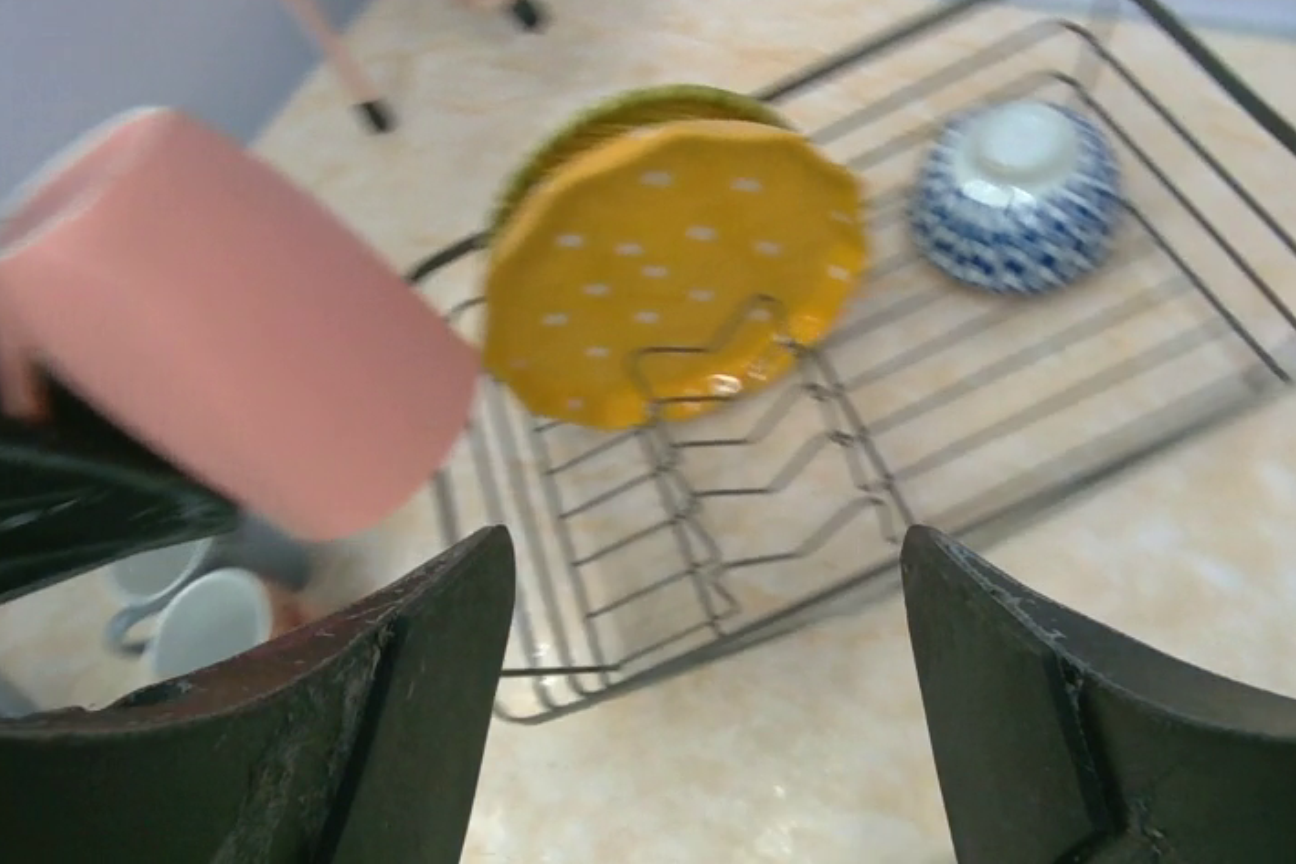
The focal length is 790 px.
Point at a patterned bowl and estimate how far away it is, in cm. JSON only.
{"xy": [1017, 196], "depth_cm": 40.1}
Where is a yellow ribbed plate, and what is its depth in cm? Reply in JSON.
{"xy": [693, 220], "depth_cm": 35.4}
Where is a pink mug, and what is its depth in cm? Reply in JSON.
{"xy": [183, 287], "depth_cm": 17.8}
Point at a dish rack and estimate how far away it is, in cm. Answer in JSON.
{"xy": [710, 526], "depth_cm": 44.0}
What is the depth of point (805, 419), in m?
0.46
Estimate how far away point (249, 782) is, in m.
0.06
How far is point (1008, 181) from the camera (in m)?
0.40
